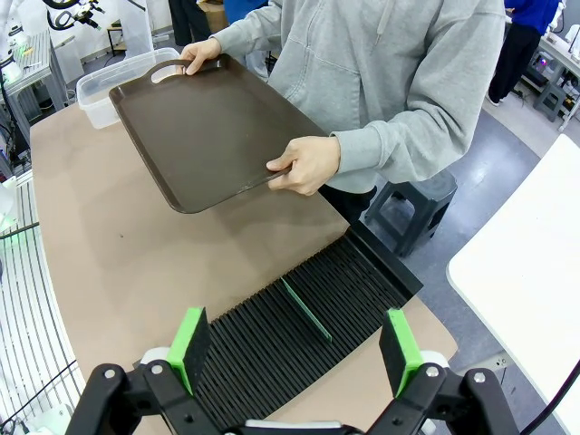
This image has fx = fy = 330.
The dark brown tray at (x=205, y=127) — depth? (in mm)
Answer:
The depth is 563 millimeters.
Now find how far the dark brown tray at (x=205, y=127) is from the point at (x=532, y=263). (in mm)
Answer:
Roughly 807 millimeters.
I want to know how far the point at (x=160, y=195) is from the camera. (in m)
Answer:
0.67 meters or so.
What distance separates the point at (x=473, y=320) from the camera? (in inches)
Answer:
Looks like 56 inches.
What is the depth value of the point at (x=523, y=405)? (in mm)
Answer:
I'd estimate 1100 millimeters.
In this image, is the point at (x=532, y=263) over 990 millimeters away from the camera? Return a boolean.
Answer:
False
